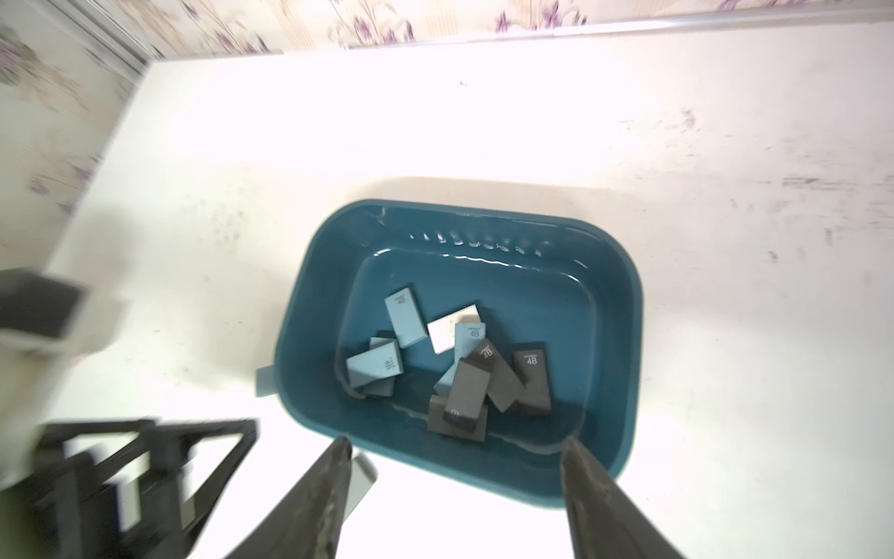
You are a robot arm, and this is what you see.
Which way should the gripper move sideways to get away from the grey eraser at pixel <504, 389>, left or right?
left
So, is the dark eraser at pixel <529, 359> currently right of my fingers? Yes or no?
Yes.
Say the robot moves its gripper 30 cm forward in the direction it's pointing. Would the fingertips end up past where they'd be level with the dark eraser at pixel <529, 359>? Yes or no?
Yes.
